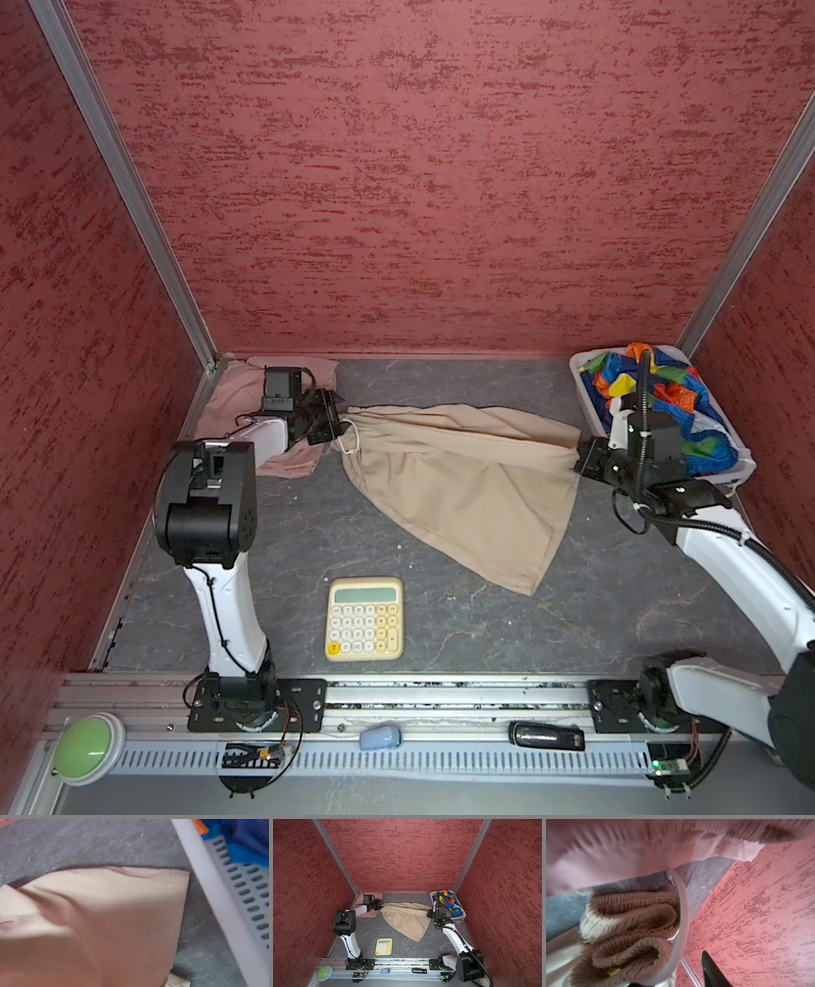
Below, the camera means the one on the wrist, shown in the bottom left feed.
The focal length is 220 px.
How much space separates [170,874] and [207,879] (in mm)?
129

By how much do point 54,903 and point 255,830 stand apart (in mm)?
235

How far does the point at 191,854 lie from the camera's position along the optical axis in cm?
18.5

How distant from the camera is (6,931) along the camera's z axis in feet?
0.881

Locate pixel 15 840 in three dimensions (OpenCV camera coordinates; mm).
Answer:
(-235, -119, 411)

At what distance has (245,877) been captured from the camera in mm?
275

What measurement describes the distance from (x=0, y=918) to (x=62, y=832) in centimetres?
17.9

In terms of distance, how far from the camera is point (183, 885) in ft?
0.955

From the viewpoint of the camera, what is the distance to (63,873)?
0.323 m

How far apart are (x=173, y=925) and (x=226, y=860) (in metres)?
0.089

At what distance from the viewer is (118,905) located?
0.972ft

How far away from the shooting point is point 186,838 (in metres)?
0.191

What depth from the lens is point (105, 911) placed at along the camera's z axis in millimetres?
294

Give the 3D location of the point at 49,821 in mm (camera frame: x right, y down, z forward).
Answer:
(-161, -144, 404)

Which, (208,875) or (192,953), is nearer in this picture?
(208,875)

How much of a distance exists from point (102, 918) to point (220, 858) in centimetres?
15.0

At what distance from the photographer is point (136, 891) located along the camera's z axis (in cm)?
30.0

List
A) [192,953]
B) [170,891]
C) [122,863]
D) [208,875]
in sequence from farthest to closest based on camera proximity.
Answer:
[122,863] → [170,891] → [192,953] → [208,875]

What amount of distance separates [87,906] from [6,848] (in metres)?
0.242

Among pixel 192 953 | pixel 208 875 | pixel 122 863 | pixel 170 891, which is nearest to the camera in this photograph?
pixel 208 875

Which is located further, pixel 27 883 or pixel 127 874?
pixel 27 883

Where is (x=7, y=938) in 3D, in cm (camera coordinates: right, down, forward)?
(-16.5, 4.3, 25.9)
